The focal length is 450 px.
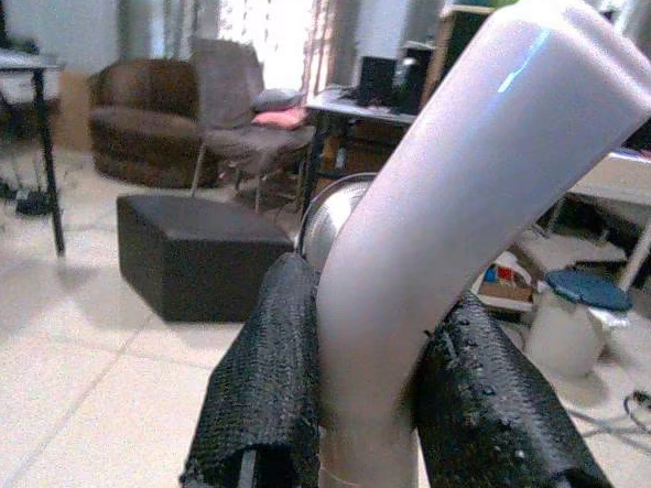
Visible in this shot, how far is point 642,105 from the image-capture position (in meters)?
0.062

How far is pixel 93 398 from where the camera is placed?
0.950m

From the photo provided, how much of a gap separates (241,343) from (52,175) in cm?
155.2

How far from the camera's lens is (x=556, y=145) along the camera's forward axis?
0.062 metres

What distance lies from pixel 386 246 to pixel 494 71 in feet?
0.095

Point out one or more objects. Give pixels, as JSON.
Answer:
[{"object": "brown armchair", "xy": [149, 118]}]

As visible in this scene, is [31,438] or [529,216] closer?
[529,216]

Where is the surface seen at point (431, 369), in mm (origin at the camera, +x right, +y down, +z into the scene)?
(16, 20, 69)

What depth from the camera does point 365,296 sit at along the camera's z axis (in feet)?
0.228

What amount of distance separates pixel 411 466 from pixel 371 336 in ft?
0.115

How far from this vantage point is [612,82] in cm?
6.1

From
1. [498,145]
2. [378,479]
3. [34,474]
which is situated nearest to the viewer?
[498,145]

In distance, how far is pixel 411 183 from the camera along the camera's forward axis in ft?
0.218

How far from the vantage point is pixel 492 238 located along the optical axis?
0.065m

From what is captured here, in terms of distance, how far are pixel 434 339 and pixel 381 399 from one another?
1.4 cm

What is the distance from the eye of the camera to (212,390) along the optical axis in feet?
0.206

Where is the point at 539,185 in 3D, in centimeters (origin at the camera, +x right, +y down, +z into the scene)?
(3.0, -0.8, 6.3)

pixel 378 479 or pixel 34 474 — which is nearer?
pixel 378 479
